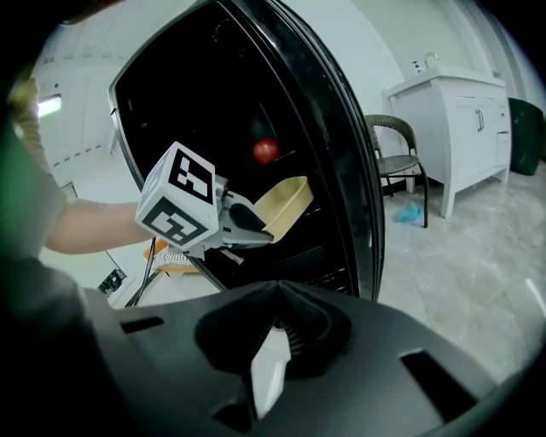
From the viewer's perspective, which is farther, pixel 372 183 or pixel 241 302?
pixel 372 183

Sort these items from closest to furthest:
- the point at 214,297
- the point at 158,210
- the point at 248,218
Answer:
the point at 214,297 < the point at 158,210 < the point at 248,218

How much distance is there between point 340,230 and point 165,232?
277mm

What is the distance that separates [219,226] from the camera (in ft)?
0.547

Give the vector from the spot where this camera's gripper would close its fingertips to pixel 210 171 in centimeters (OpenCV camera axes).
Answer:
(-7.8, -11.5, 4.7)

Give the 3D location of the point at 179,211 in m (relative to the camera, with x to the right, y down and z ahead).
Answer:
(-0.086, -0.006, 0.101)

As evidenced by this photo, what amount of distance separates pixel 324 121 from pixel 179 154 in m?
0.172

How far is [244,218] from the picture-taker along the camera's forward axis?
22.5 centimetres

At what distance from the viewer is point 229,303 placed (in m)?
0.062

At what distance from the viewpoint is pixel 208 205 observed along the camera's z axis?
0.415 ft

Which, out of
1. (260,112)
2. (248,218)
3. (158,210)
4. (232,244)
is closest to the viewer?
(158,210)

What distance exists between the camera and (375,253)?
19.6 centimetres

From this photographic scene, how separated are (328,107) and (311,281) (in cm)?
43.7

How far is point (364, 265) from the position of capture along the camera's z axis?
22.5cm

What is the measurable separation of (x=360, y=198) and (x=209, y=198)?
0.641ft

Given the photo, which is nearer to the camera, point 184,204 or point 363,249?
point 184,204

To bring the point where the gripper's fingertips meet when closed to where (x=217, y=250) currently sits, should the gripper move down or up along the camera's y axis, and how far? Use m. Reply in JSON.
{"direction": "down", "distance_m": 0.035}

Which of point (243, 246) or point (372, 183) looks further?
point (243, 246)

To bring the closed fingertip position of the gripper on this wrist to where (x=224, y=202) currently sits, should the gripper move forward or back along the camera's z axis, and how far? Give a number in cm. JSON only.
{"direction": "forward", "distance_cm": 8.0}

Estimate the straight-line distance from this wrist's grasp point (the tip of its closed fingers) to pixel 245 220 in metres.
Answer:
0.137

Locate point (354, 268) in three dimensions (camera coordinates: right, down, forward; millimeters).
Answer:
(181, 114, 255)

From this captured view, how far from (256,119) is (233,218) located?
0.422 meters

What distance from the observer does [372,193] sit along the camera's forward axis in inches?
5.89

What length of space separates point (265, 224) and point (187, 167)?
0.502 feet

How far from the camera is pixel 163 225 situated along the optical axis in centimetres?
10.6

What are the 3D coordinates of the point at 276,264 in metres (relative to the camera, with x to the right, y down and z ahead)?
(0.008, 0.183, 0.496)

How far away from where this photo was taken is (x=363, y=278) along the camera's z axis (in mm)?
247
